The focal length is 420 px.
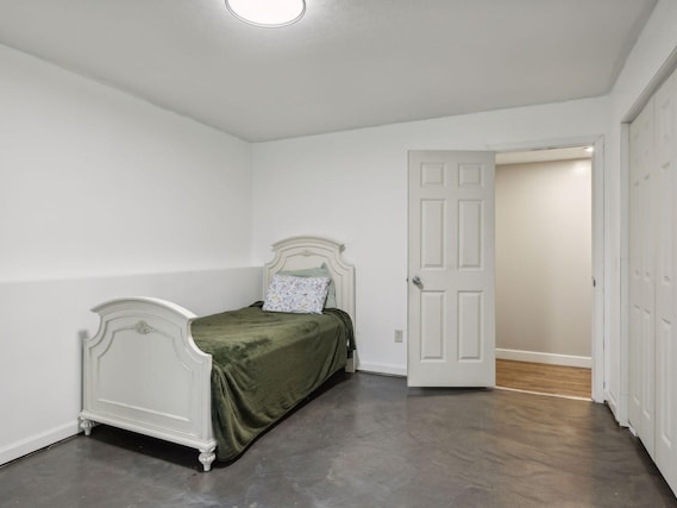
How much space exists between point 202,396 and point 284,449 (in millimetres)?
616

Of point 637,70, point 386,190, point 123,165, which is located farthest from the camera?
point 386,190

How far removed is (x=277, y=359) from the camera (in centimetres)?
273

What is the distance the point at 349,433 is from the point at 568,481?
1.21 metres

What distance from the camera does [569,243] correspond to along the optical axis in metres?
4.40

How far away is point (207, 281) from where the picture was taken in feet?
12.2

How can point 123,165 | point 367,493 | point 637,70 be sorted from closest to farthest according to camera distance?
point 367,493, point 637,70, point 123,165

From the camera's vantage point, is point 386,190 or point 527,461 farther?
point 386,190

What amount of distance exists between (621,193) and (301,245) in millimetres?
2696

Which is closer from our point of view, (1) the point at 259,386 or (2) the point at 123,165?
(1) the point at 259,386

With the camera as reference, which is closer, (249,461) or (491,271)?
(249,461)

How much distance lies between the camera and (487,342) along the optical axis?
11.3ft

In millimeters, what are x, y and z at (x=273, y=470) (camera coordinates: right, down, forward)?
(-344, 1135, 2184)

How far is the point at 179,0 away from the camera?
1947mm

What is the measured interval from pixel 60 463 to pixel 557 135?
158 inches

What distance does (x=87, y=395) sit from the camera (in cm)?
260

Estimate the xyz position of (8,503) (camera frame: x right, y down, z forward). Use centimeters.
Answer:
(-150, 114, 189)

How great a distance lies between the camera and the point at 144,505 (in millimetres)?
1882

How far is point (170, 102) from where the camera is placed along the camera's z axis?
10.8 ft

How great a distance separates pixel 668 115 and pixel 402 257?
2.21 meters

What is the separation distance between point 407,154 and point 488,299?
55.7 inches

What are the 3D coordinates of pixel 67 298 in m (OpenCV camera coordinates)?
(-1.68, 0.27, 2.56)

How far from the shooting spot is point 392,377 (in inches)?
150
